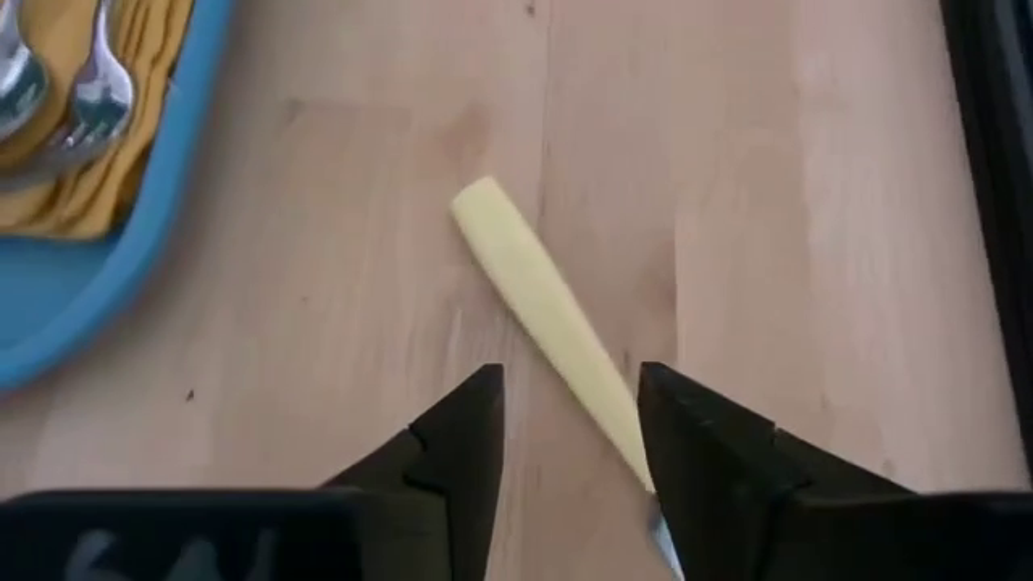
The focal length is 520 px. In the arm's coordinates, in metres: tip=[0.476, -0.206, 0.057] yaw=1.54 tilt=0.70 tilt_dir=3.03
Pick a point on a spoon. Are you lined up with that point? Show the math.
Spoon: pixel (20, 73)
Going straight down, the gripper lands at: (540, 413)
Offset right in the picture ~ -0.166 m
Offset up in the picture ~ 0.102 m
Picture right, in the arm's axes = (cos(yaw), sin(yaw)) = (cos(1.54), sin(1.54)) = (0.031, 1.000)
Picture up, in the arm's axes = (-sin(yaw), cos(yaw)) = (-1.000, 0.031)
Move = offset right * picture right + offset up * picture up = -0.166 * (0.031, 1.000) + 0.102 * (-1.000, 0.031) = (-0.107, -0.163) m
Goal = tip + move = (0.476, -0.206) + (-0.107, -0.163) = (0.369, -0.369) m
Length of the move = sqrt((-0.107)**2 + (-0.163)**2) = 0.195 m
Lined up (within 0.02 m)? 0.195 >= 0.02, so no
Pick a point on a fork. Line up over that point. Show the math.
Fork: pixel (102, 97)
Going straight down, the gripper lands at: (540, 413)
Offset right in the picture ~ -0.142 m
Offset up in the picture ~ 0.095 m
Picture right, in the arm's axes = (cos(yaw), sin(yaw)) = (cos(1.54), sin(1.54)) = (0.031, 1.000)
Picture up, in the arm's axes = (-sin(yaw), cos(yaw)) = (-1.000, 0.031)
Move = offset right * picture right + offset up * picture up = -0.142 * (0.031, 1.000) + 0.095 * (-1.000, 0.031) = (-0.099, -0.139) m
Goal = tip + move = (0.476, -0.206) + (-0.099, -0.139) = (0.377, -0.345) m
Length of the move = sqrt((-0.099)**2 + (-0.139)**2) = 0.171 m
Lined up before the move (within 0.02 m)? 0.171 >= 0.02, so no
